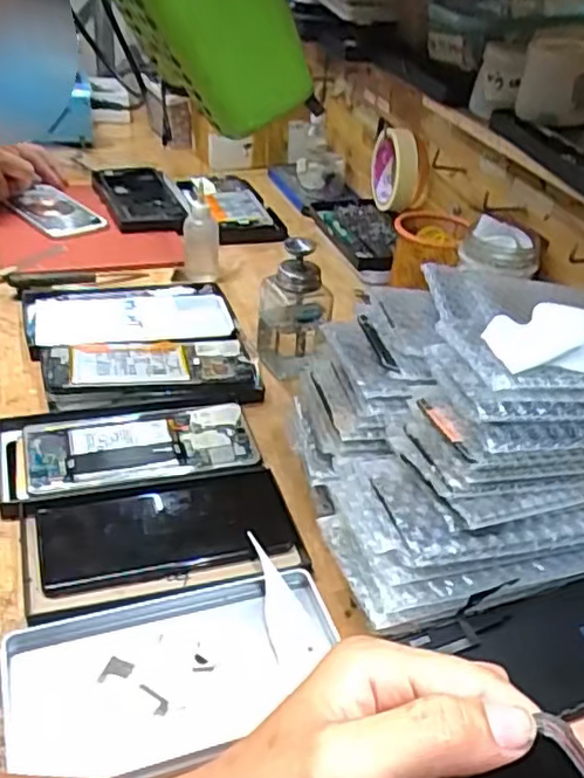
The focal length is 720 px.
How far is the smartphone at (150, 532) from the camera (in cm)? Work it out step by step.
Opposite edges: (38, 553), (288, 509)
Real span parallel to the image plane ≈ 17.2 cm
Span in pixels = √((288 - 38)² + (553 - 509)²) = 254 px
Distance = focal length · real span / span in pixels = 720 · 17.2 / 254 = 48.8 cm
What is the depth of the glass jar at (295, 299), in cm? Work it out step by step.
Opposite edges: (301, 237), (286, 379)
Real span parallel to the image plane ≈ 13.1 cm
Span in pixels = √((301 - 286)² + (379 - 237)²) = 143 px
Distance = focal length · real span / span in pixels = 720 · 13.1 / 143 = 66.0 cm
